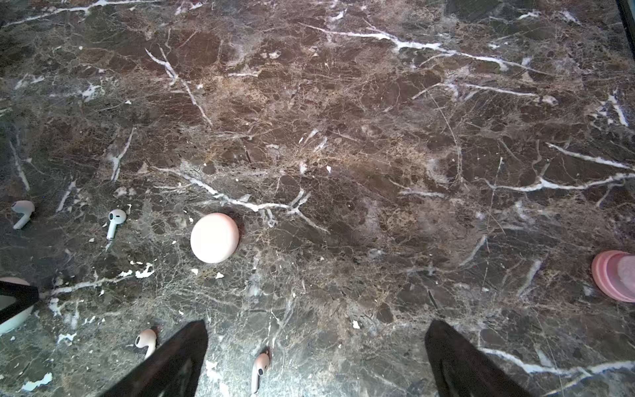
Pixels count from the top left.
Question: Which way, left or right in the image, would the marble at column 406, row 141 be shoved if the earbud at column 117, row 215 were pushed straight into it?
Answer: right

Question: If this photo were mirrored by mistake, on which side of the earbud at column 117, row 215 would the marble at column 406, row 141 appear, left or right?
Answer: left

